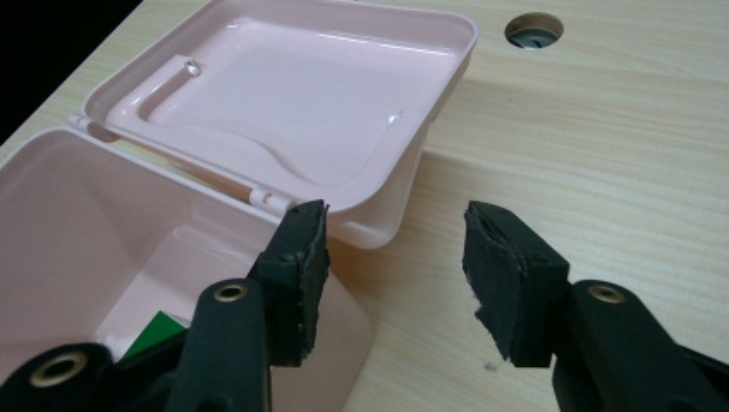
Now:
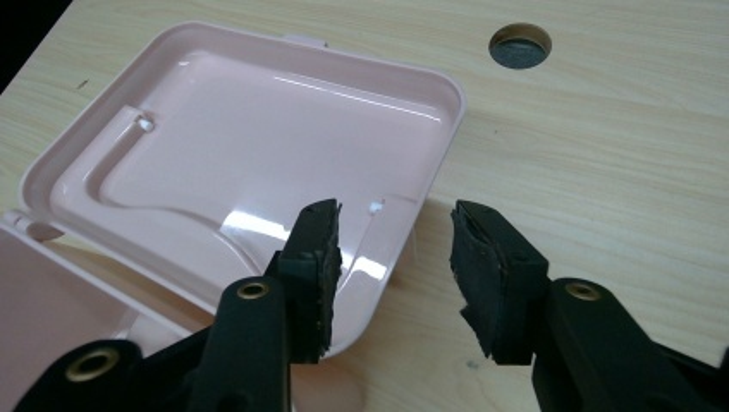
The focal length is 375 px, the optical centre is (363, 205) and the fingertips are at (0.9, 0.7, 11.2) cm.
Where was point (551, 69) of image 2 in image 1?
[563, 48]
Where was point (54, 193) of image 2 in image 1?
[110, 114]
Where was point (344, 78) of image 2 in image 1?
[371, 29]
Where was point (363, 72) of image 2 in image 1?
[387, 22]
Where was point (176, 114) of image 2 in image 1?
[220, 65]
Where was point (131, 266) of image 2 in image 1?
[181, 158]
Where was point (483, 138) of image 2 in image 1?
[498, 105]
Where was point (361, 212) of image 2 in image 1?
[377, 128]
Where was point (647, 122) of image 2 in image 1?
[656, 89]
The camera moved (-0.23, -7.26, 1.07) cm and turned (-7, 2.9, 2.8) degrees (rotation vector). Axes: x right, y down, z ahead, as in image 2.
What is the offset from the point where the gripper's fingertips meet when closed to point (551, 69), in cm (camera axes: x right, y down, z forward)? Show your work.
Same point in image 1: (563, 48)
Lens distortion: small
With the camera's turn undone = (563, 48) rotated by (7, -2.9, -2.8) degrees = (542, -14)
Disparity in y = -14 - 69 = -83 px
Pixels from centre = -14 - 205 = -219 px
Depth = (focal length * move down - pixels from centre * move ahead) / disparity = (375 * (-7.26) - (-219) * 1.07) / (-83) = (-2722.5 - (-234.33)) / (-83) = -2488.17 / (-83) = 30.0 cm
Right of the camera = (x - centre x) * depth / focal length = (551 - 363) * 30.0 / 375 = 15.0 cm
Down from the camera = (y - centre y) * depth / focal length = (69 - 205) * 30.0 / 375 = -10.9 cm
Offset = (right, down, depth) - fingertips = (15.0, -10.9, 30.0) - (0.9, 0.7, 11.2) = (14.1, -11.6, 18.8) cm
Would closing now pinch that exact spot? no
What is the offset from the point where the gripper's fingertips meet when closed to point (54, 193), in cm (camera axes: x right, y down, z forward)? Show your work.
Same point in image 1: (110, 114)
Lens distortion: small
With the camera's turn undone = (110, 114) rotated by (7, -2.9, -2.8) degrees = (65, 73)
Disparity in y = 73 - 193 = -120 px
Pixels from centre = 73 - 205 = -132 px
Depth = (focal length * move down - pixels from centre * move ahead) / disparity = (375 * (-7.26) - (-132) * 1.07) / (-120) = (-2722.5 - (-141.24)) / (-120) = -2581.26 / (-120) = 21.5 cm
Right of the camera: about -18.0 cm
Down from the camera: about -0.7 cm
Offset = (right, down, depth) - fingertips = (-18.0, -0.7, 21.5) - (0.9, 0.7, 11.2) = (-18.9, -1.4, 10.3) cm
Would closing now pinch that exact spot? no
